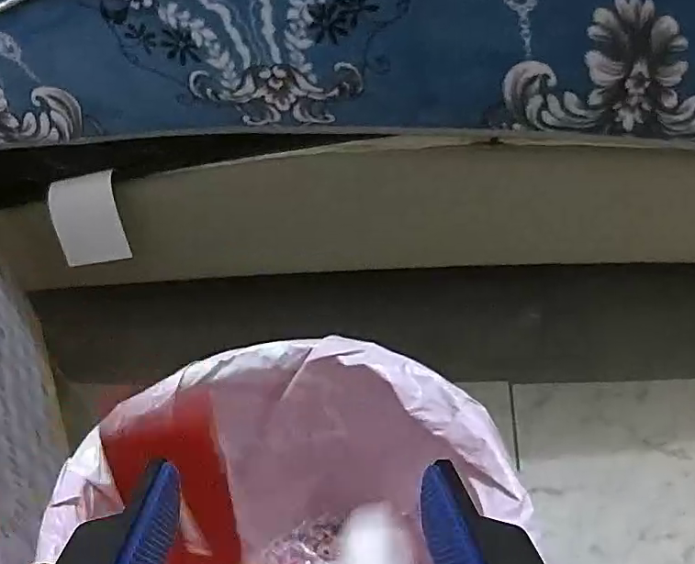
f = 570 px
closer to camera (the surface at (x=436, y=27) vs the surface at (x=80, y=163)): The surface at (x=436, y=27)
the surface at (x=229, y=301) compared to the surface at (x=21, y=481), nearer: The surface at (x=21, y=481)
measured depth of the surface at (x=432, y=304): 0.748 m
depth to the surface at (x=561, y=329): 0.695 m
the surface at (x=17, y=49) distance from lens: 0.398 m
dist the surface at (x=21, y=481) to the surface at (x=432, y=304): 0.551 m
d(the surface at (x=17, y=49), the surface at (x=561, y=329)): 0.681 m
